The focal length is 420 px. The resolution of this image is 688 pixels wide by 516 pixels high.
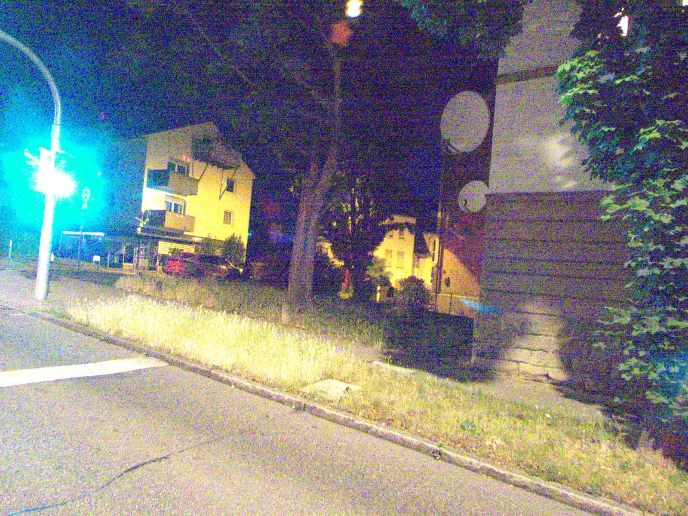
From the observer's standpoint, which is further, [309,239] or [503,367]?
[309,239]

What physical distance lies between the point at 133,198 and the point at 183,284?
754 inches

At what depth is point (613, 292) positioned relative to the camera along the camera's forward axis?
6.47 metres

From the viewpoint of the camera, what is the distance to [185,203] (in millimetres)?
32204

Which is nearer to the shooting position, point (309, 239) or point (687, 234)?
point (687, 234)

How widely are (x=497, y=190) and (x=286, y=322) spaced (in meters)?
5.36

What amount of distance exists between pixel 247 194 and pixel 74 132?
15.0 metres

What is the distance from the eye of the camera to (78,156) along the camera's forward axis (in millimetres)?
33319

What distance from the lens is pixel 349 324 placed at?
10.2 m

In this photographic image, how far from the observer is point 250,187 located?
3818 cm

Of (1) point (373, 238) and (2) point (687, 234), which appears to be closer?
(2) point (687, 234)

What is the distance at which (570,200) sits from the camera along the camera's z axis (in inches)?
270

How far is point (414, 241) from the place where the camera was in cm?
4302

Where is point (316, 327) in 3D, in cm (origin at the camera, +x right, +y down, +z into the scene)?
(-63, 153, 966)

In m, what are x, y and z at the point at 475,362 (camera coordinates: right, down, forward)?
(2.25, 1.72, 7.29)

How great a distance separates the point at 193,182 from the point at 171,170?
17.9 feet

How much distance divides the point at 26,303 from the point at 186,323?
14.5 feet

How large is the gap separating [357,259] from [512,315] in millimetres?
15369

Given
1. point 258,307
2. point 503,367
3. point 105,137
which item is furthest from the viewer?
point 105,137

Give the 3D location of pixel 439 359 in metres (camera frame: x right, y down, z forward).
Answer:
(1.76, 1.80, 7.84)

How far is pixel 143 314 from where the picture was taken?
7.06 meters

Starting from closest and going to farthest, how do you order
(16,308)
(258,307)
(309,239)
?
(16,308) → (258,307) → (309,239)

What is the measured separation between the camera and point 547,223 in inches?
275
